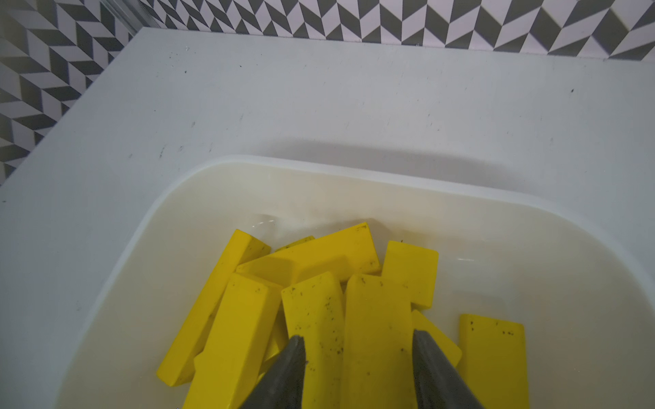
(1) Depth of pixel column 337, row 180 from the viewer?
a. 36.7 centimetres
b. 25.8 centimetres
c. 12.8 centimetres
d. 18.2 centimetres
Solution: c
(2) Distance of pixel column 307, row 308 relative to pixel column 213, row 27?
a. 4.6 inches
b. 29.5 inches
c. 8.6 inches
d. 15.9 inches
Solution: d
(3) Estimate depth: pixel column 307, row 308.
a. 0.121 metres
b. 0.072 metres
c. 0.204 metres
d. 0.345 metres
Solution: a
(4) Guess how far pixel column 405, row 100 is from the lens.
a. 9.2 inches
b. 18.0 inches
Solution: a
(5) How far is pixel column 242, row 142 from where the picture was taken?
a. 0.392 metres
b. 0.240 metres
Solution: b
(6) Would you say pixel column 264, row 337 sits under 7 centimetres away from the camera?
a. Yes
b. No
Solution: b
